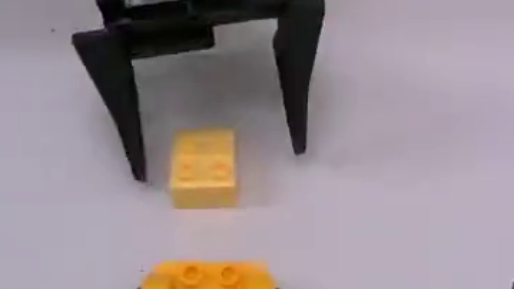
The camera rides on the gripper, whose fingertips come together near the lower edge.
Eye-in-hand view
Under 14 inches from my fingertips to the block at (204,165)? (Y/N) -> Y.
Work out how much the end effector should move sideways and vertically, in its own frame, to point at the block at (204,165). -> Left by 0.9 inches / down by 3.6 inches.
